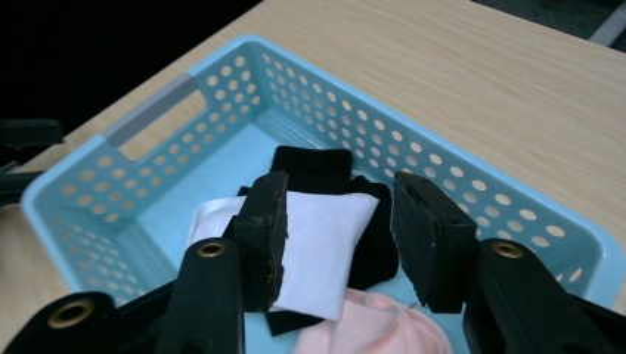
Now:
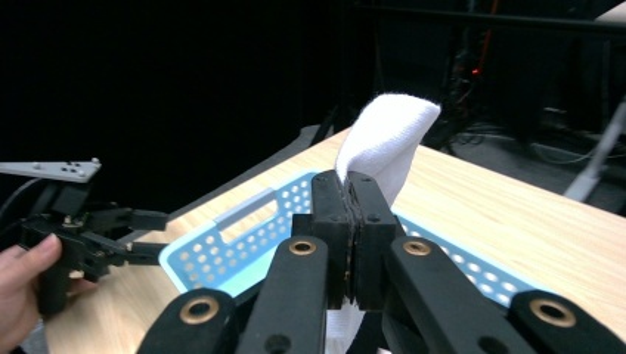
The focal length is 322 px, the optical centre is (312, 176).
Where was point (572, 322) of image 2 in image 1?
on the gripper
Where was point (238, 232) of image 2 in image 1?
[170, 133]
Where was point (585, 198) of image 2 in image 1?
[614, 41]
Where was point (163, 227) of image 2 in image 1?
[60, 140]
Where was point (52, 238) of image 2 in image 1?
out of view
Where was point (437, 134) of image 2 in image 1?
out of view
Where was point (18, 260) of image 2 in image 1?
out of view
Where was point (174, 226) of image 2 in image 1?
[89, 129]
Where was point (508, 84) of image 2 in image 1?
out of view
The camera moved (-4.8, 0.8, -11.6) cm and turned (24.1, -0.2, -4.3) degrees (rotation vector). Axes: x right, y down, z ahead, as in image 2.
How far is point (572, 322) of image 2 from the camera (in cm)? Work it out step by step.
Match in image 1: it moves with the camera, so can't triangulate
Depth ≈ 5.1 cm
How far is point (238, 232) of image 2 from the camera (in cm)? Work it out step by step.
Match in image 1: (170, 133)
Lens distortion: small
Without the rotation = (170, 133) rotated by (-24.1, 0.2, 4.3) degrees = (166, 260)
Parallax in x = 166 − 238 = -72 px
Pixels from centre = 166 − 312 = -146 px
Depth = (focal length × move right − pixels from centre × move ahead) / parallax = (322 × (-4.8) − (-146) × (-11.6)) / (-72) = (-1545.6 − 1693.6) / (-72) = -3239.2 / (-72) = 45.0 cm
